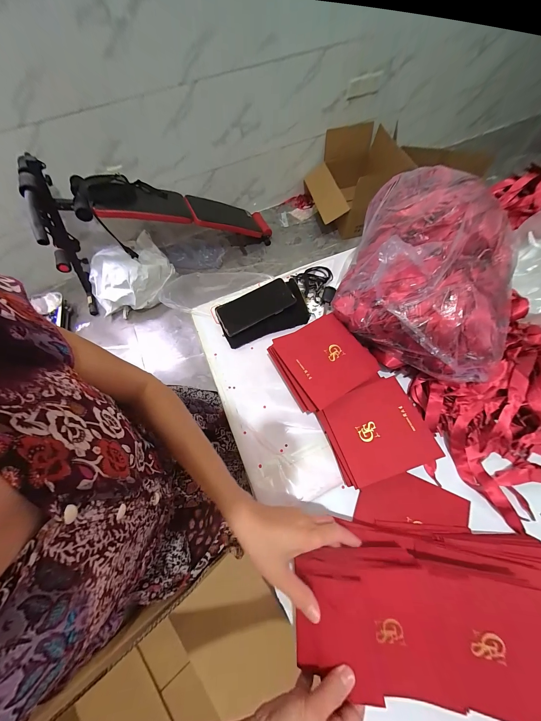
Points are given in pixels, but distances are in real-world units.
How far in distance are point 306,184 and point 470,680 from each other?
214.8 cm

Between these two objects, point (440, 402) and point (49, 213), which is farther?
point (49, 213)

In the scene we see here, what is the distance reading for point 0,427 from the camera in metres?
0.16

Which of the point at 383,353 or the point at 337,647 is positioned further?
the point at 383,353

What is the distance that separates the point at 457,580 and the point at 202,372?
4.104ft

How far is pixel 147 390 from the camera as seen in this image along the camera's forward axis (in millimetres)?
322

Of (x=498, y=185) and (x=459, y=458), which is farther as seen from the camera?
(x=498, y=185)

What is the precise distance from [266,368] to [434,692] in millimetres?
461

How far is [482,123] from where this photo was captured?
1741 millimetres

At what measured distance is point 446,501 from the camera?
37.6 centimetres

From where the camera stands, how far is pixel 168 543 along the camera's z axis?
373 millimetres

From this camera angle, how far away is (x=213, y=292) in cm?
66.4

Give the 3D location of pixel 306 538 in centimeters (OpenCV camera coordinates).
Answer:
(4.2, 20.3, 27.1)

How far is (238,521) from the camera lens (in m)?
0.27

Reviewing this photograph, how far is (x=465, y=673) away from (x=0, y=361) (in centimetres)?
54.0

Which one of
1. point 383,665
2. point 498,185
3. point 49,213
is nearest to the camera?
point 383,665

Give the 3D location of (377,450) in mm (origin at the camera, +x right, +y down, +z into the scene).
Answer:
(170, 142, 375)

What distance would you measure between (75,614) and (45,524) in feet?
0.24

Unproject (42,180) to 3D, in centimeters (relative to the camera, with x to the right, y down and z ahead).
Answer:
(-110.7, -87.6, 114.8)

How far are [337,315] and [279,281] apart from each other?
0.17 meters

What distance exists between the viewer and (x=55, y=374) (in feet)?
0.69

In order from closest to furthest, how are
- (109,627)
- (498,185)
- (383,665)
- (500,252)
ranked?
1. (109,627)
2. (383,665)
3. (500,252)
4. (498,185)

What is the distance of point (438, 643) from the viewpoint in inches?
10.46
